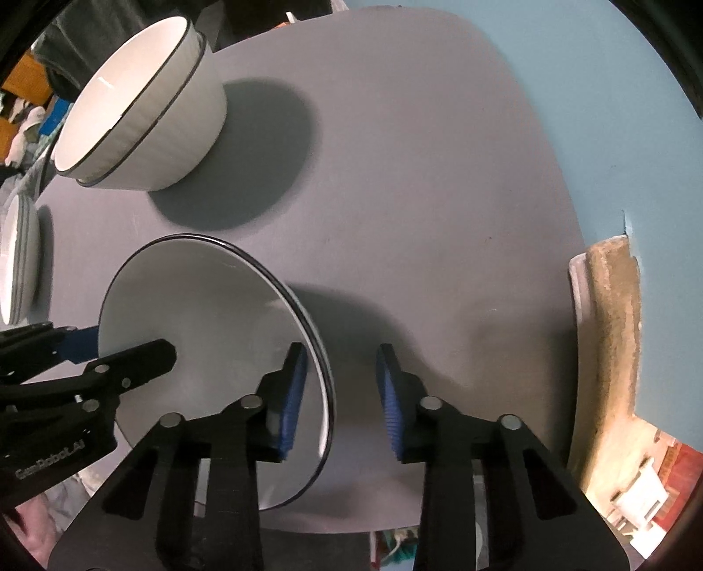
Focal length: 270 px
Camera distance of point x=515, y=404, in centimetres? Approx. 13.4 centimetres.
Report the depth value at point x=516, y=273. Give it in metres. Approx. 0.137 metres.
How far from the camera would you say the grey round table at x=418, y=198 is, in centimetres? Approx. 14.5 centimetres.
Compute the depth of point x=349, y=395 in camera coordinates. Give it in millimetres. Approx. 146 millimetres.
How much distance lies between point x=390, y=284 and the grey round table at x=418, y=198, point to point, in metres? Approx. 0.052 metres.
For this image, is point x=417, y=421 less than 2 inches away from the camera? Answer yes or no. No.
